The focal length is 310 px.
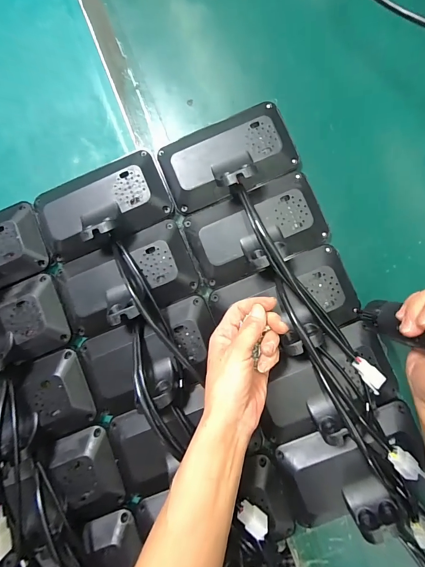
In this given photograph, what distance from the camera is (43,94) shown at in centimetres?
39.5

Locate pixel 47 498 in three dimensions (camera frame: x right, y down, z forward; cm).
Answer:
(-17.4, 22.4, 37.8)

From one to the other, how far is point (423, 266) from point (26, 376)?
0.48 m

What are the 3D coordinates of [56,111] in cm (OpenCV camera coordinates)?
(-20.4, -22.9, 39.9)

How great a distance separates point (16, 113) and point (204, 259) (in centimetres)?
31.0

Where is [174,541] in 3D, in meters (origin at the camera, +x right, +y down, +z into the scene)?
(-0.027, 0.193, 0.268)

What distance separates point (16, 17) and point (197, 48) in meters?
0.26

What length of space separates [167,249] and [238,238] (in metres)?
0.08

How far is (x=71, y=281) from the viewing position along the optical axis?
0.37m

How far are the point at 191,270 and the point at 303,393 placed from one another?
0.18m

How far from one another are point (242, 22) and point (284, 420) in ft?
1.62

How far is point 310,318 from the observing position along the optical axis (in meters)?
0.34

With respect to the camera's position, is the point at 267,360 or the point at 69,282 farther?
the point at 69,282

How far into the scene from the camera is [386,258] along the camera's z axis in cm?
36.5

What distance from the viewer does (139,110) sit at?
1.260 ft

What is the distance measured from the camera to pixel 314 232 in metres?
0.36

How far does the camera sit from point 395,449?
326 mm

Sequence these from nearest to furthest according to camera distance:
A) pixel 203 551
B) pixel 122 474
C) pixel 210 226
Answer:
pixel 203 551 → pixel 210 226 → pixel 122 474

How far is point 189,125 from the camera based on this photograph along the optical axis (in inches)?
14.80

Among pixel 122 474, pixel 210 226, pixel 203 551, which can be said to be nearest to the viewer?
pixel 203 551

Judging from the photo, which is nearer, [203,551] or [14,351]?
[203,551]

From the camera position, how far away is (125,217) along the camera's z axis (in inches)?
14.34

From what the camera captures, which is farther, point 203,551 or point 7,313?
point 7,313
